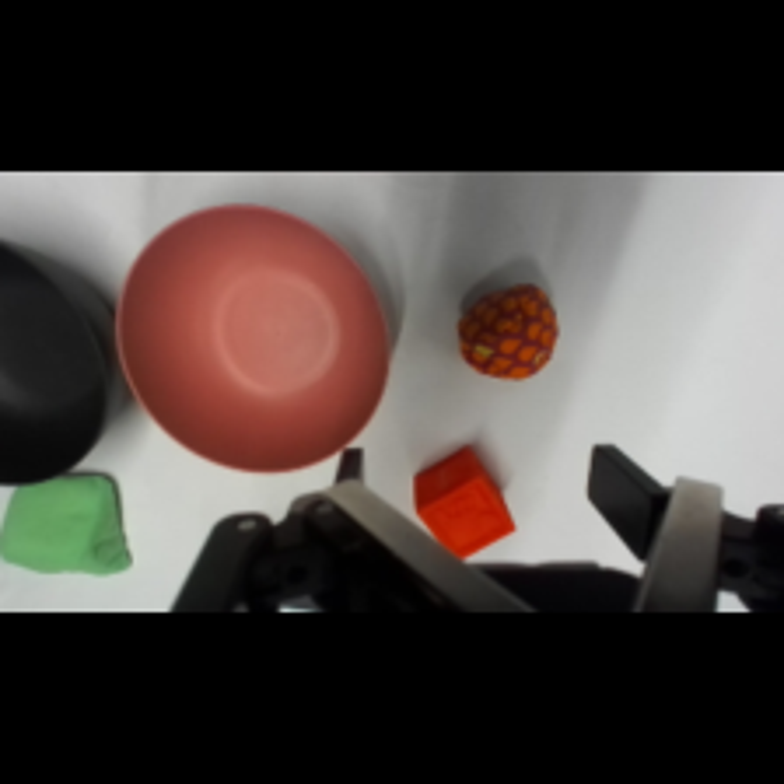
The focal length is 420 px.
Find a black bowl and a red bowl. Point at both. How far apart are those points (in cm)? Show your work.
Black bowl: pixel (61, 386), depth ≈ 33.8 cm
Red bowl: pixel (250, 337), depth ≈ 32.3 cm
Gap in the image plane ≈ 16.0 cm
Depth gap = 33.8 - 32.3 = 1.5 cm
Straight-line distance = √(gap in the image plane² + depth gap²) = √(16.0² + 1.5²) = 16.1 cm
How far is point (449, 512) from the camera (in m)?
0.31
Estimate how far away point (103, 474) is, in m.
0.36
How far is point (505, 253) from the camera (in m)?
0.30
